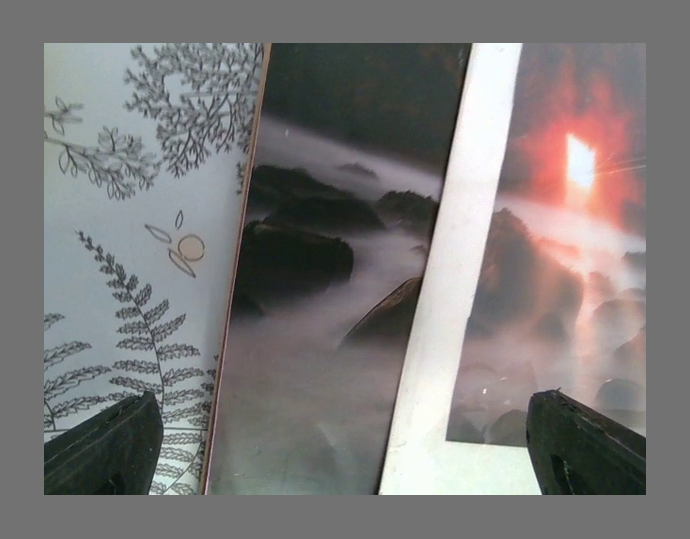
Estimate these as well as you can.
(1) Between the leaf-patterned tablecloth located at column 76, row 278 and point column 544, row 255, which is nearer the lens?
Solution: leaf-patterned tablecloth located at column 76, row 278
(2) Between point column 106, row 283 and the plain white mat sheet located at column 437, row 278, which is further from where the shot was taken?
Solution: plain white mat sheet located at column 437, row 278
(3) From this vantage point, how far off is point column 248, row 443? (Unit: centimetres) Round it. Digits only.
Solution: 12
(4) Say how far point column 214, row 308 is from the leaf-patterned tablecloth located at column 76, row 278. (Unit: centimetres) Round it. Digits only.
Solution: 4
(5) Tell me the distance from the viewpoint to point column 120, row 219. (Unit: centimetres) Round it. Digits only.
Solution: 11
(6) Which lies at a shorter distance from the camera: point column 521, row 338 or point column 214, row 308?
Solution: point column 214, row 308
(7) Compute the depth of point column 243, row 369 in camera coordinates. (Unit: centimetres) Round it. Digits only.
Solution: 12
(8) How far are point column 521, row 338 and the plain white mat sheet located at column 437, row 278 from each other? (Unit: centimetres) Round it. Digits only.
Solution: 5
